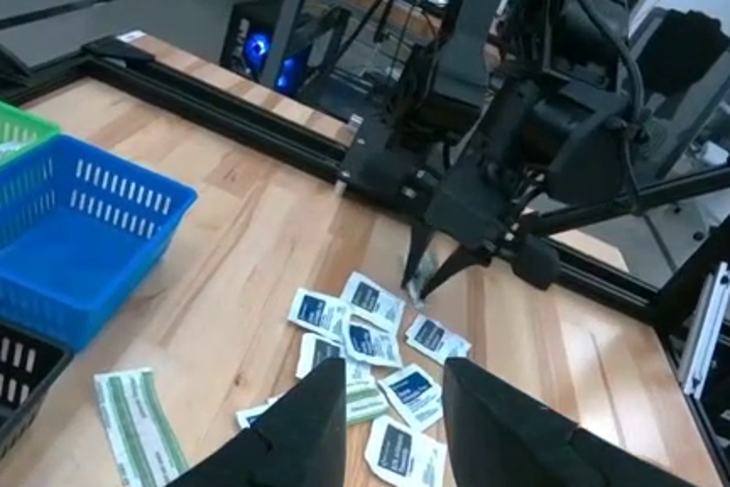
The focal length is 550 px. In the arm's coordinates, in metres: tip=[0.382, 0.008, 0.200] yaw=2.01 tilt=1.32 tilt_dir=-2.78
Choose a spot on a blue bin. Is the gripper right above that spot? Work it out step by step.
Blue bin: pixel (43, 244)
Spot straight below the gripper: below the image
Error right in the image ≈ -0.182 m
Error up in the image ≈ 0.258 m
Image right, in the arm's axes = (cos(yaw), sin(yaw)) = (cos(2.01), sin(2.01)) = (-0.425, 0.905)
Image up, in the arm's axes = (-sin(yaw), cos(yaw)) = (-0.905, -0.425)
Move = error right * image right + error up * image up = -0.182 * (-0.425, 0.905) + 0.258 * (-0.905, -0.425) = (-0.156, -0.274) m
Goal = tip + move = (0.382, 0.008) + (-0.156, -0.274) = (0.226, -0.266) m
Distance to move = sqrt((-0.156)^2 + (-0.274)^2) = 0.315 m
Lined up (within 0.02 m)? 0.315 >= 0.02, so no
